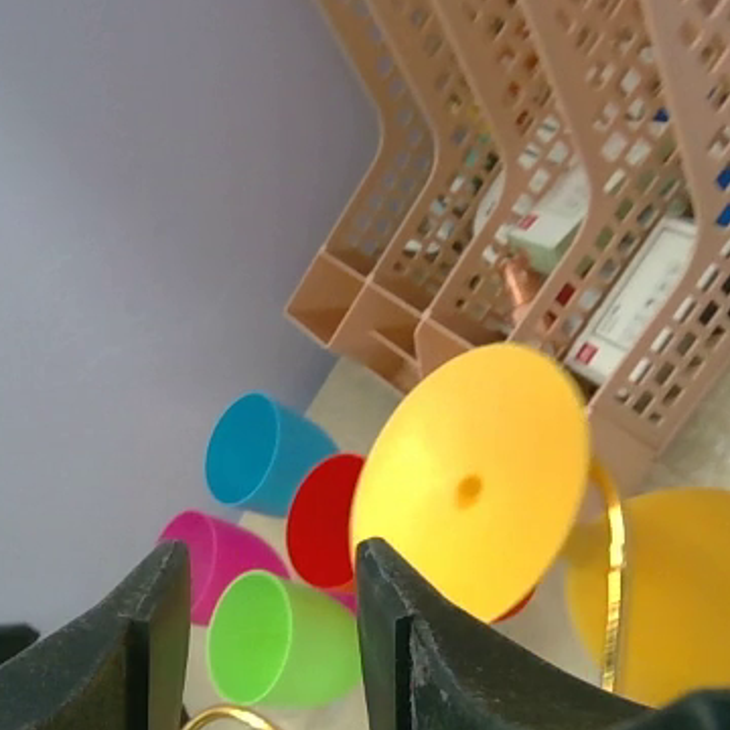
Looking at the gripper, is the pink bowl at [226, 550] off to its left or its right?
left
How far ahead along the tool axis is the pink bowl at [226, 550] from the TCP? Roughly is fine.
22 cm
